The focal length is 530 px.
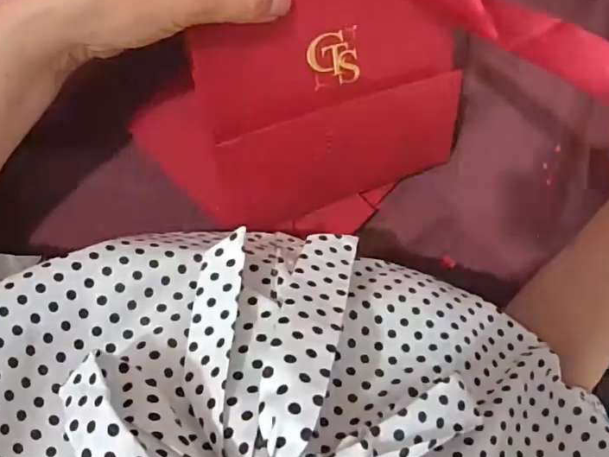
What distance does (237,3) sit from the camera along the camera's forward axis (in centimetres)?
19.2

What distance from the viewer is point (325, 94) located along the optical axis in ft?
0.855

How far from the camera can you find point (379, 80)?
0.870 feet

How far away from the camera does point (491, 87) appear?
0.333 metres

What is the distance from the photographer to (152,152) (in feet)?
0.889

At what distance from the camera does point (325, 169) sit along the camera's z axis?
0.285 meters

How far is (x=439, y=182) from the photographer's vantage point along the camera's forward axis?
0.327 meters

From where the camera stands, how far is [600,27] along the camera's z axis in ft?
1.118

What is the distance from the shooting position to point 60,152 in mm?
274
